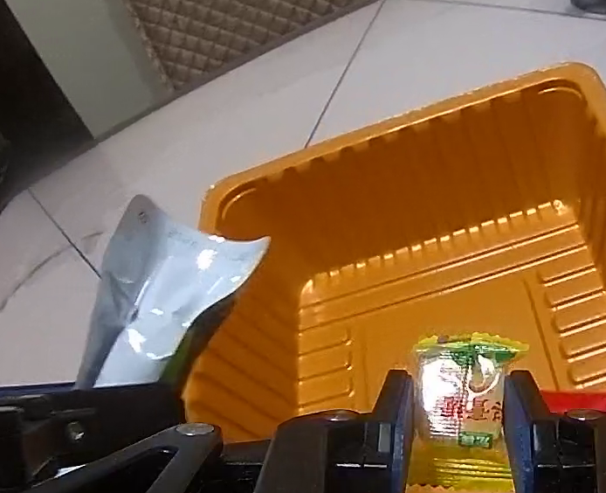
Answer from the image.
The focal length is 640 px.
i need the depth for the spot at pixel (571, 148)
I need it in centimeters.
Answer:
Roughly 30.4 centimeters.
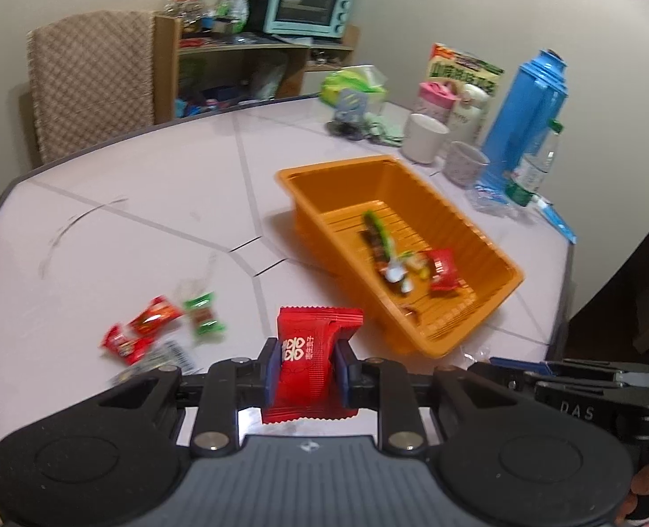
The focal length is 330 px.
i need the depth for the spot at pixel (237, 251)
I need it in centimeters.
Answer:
Roughly 37.5 centimeters.
